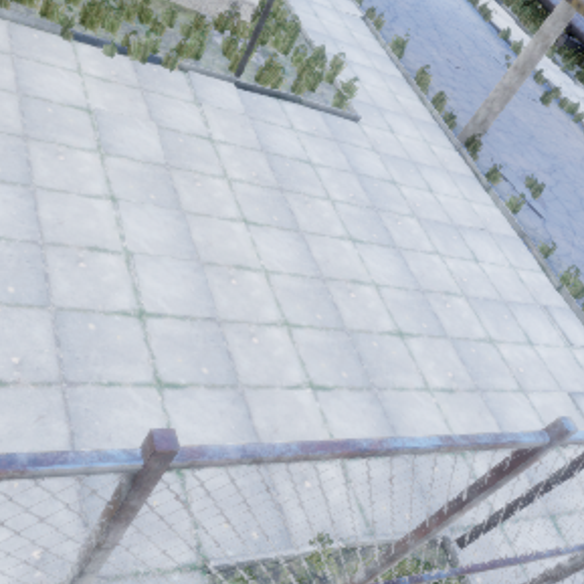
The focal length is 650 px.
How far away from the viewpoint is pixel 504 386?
9.90 meters

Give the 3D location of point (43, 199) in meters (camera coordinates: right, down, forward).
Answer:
(-3.07, -1.10, 8.01)

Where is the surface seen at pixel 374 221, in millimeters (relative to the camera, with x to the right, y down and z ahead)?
(1430, -1173, 11626)

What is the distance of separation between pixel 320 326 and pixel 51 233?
362 centimetres

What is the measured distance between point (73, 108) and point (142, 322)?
409 centimetres

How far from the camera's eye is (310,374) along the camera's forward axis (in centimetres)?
804

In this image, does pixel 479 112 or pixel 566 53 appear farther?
pixel 566 53

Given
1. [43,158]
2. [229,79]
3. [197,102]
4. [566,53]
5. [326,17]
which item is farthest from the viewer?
[566,53]

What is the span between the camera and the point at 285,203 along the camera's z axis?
10.6 meters

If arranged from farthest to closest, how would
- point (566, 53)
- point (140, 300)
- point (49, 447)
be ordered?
point (566, 53) > point (140, 300) > point (49, 447)

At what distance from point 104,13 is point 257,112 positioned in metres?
3.11

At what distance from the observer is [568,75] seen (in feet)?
91.0

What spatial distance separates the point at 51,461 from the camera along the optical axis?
4.54 feet

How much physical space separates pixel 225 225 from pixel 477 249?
5.65m

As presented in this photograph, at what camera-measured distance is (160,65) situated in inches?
468

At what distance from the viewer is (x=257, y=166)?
36.1 ft

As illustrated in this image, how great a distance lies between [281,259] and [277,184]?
1.92 metres

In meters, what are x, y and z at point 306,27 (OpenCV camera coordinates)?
(0.31, -6.44, 16.91)

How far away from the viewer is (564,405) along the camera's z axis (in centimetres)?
1027

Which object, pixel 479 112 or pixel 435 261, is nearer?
pixel 435 261

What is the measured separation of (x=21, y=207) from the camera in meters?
7.73

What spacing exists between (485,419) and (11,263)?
21.4 ft

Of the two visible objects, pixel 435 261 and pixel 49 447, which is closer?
pixel 49 447
